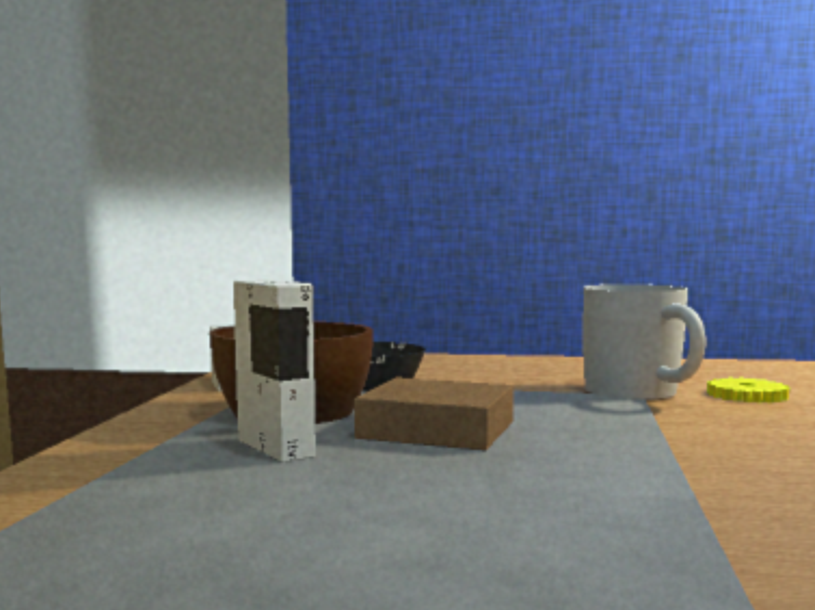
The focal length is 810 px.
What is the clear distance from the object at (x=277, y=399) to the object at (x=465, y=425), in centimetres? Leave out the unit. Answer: 3.8
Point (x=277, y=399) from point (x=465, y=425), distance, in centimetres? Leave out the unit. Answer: 10.4
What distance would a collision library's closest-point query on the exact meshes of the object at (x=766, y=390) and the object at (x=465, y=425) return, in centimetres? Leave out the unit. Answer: 18.0
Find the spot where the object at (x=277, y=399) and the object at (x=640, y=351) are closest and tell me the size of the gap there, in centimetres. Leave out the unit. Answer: 24.7
